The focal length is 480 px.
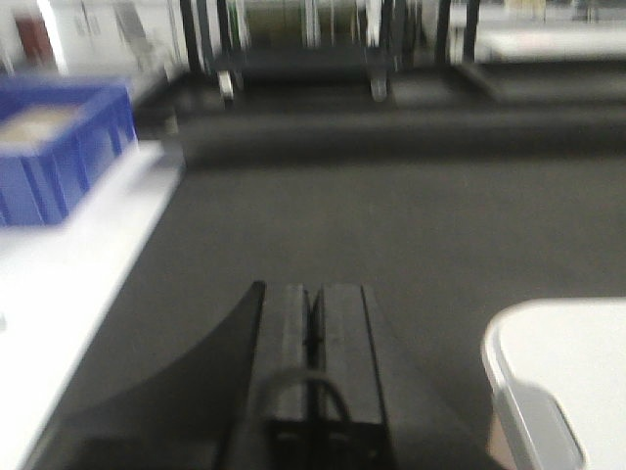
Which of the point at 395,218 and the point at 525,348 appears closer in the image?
the point at 525,348

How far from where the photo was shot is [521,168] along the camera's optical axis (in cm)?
94.1

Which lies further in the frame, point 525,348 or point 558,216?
point 558,216

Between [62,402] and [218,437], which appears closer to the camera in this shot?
[218,437]

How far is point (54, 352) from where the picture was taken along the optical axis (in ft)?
1.838

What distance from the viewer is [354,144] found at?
1.035 meters

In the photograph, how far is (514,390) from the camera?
0.300 meters

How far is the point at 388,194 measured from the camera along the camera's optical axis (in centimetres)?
84.6

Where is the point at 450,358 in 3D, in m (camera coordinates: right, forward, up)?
(0.158, 0.516, -0.155)

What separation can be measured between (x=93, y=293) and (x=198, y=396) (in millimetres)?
638

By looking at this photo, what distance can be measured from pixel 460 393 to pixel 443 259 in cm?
23.7

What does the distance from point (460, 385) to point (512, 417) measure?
0.670ft

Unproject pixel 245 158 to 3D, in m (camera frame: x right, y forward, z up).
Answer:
(-0.120, 1.029, 0.117)

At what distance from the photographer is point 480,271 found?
654mm

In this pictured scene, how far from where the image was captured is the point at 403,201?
0.821m

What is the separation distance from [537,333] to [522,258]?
0.369 metres

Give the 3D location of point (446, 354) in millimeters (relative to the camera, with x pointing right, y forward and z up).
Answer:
(155, 520, -152)

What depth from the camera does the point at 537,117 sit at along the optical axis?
100.9cm

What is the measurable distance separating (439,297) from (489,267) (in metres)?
0.104

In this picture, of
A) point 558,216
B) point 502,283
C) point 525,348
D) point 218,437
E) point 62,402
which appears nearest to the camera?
point 218,437

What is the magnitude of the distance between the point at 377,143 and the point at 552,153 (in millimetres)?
359

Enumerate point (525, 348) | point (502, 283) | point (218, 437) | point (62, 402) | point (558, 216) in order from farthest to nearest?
1. point (558, 216)
2. point (502, 283)
3. point (62, 402)
4. point (525, 348)
5. point (218, 437)

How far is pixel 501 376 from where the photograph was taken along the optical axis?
1.030 ft
